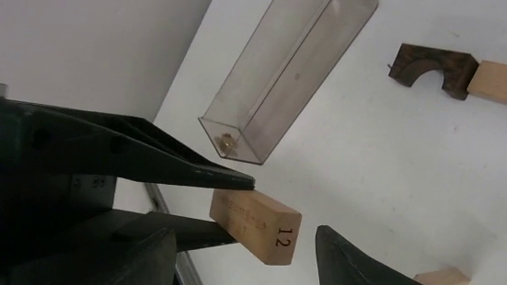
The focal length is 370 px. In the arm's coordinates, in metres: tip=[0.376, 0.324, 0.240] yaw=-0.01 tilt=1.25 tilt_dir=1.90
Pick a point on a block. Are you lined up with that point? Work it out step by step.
Block: at (259, 222)
Spot straight below the gripper: (273, 236)
Gap right in the image ≈ -0.010 m
Gap up in the image ≈ 0.008 m
Image right, in the arm's axes = (cos(yaw), sin(yaw)) = (cos(-0.01), sin(-0.01)) = (1.000, -0.010)
Image up, in the arm's axes = (-sin(yaw), cos(yaw)) = (0.010, 1.000)
Move = gap right · image right + gap up · image up = -0.010 · (1.000, -0.010) + 0.008 · (0.010, 1.000) = (-0.010, 0.008) m
Goal = tip + move = (0.376, 0.324) + (-0.010, 0.008) = (0.366, 0.332) m
Distance to move = √((-0.010)² + 0.008²) = 0.013 m
Lined up (within 0.02 m)? 0.013 < 0.02, so yes
